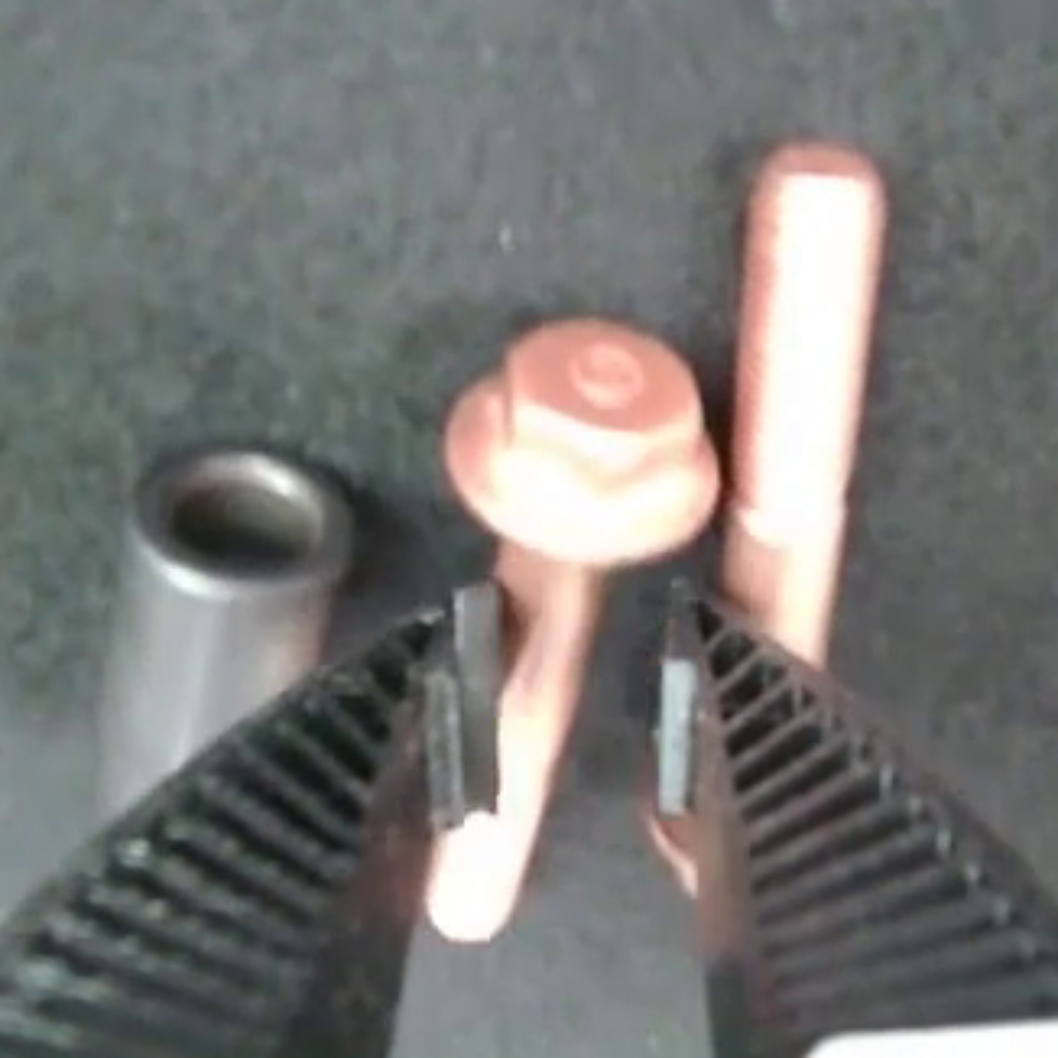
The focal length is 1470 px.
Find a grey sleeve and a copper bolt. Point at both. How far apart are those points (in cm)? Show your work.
Grey sleeve: at (222, 608), depth ~ 12.2 cm
Copper bolt: at (579, 449), depth ~ 11.6 cm
Offset across the image ~ 3.2 cm
Depth offset = 12.2 - 11.6 = 0.6 cm
Distance = sqrt(offset across the image**2 + depth offset**2) = sqrt(3.2**2 + 0.6**2) = 3.3 cm
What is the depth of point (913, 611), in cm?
14.0
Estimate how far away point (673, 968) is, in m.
0.174
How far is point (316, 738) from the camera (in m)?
0.109
